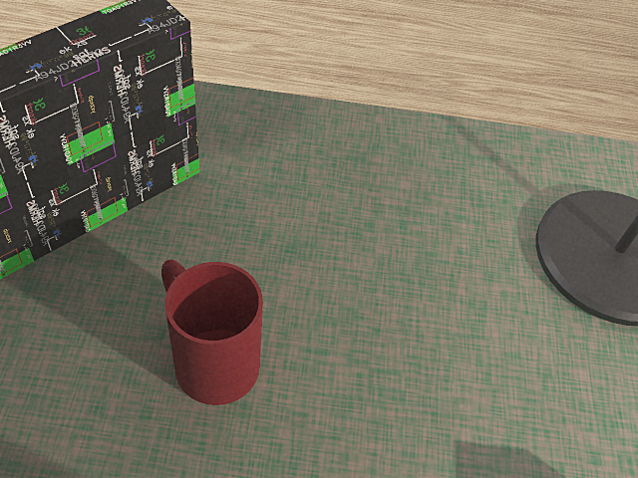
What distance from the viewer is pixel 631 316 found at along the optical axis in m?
0.67

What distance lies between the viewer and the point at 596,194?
751mm

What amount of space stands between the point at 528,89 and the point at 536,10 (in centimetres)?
40.0

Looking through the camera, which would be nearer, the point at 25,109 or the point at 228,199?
the point at 25,109

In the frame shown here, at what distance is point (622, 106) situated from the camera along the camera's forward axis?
221.1 cm

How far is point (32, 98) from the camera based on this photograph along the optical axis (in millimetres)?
546

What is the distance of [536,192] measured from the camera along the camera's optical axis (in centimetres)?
77.0

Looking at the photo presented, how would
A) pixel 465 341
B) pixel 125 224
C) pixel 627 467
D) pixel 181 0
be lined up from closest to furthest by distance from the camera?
pixel 627 467 < pixel 465 341 < pixel 125 224 < pixel 181 0

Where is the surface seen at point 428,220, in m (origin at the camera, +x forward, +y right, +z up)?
(0.735, 0.107, 0.018)

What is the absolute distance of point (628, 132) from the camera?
2.14 meters

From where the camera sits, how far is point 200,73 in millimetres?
2140

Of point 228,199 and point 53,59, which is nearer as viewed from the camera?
point 53,59

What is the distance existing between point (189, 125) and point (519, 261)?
0.34 meters

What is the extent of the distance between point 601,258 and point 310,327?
0.28m

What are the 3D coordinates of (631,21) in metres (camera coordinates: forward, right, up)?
(2.468, 1.032, 0.719)

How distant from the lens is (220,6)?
2.33m

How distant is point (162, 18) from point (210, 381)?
0.954ft
